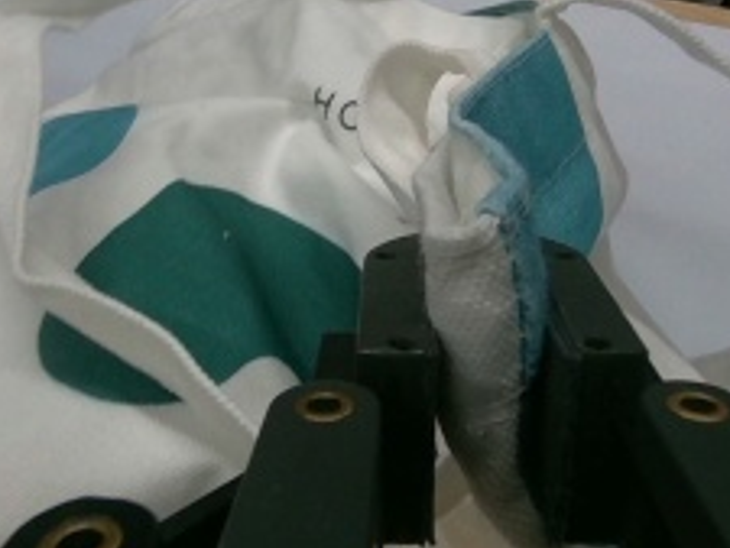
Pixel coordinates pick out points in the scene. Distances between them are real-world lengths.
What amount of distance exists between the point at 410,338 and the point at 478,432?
1.6 cm

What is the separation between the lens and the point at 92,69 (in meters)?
0.418

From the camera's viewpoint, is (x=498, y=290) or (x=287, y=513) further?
(x=498, y=290)

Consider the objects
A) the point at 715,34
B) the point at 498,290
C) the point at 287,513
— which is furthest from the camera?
the point at 715,34

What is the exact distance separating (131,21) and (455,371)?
449 millimetres

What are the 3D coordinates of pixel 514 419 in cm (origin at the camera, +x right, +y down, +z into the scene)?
(1.8, 1.8, 8.6)

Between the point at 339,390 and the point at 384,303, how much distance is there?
0.060 ft

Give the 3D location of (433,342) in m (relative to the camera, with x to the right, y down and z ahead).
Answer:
(0.008, 0.008, 0.082)

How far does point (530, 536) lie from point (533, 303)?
0.095 ft

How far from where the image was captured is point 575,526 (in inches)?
3.10

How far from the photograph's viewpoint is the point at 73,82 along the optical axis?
16.07 inches

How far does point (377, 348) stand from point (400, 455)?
0.012 m

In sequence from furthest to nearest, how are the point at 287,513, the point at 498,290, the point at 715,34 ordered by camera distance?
1. the point at 715,34
2. the point at 498,290
3. the point at 287,513

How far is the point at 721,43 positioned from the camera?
0.392 m

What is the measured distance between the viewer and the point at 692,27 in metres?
0.409

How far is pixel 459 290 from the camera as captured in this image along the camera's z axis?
8.5cm

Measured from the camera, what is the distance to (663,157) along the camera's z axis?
31.8 centimetres

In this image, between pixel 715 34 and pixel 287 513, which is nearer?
pixel 287 513

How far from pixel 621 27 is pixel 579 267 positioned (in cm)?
37.5

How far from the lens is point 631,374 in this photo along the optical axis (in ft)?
0.243

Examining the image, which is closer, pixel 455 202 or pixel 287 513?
pixel 287 513

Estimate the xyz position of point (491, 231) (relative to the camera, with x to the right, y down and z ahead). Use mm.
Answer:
(15, -5, 82)

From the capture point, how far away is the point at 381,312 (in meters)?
0.087
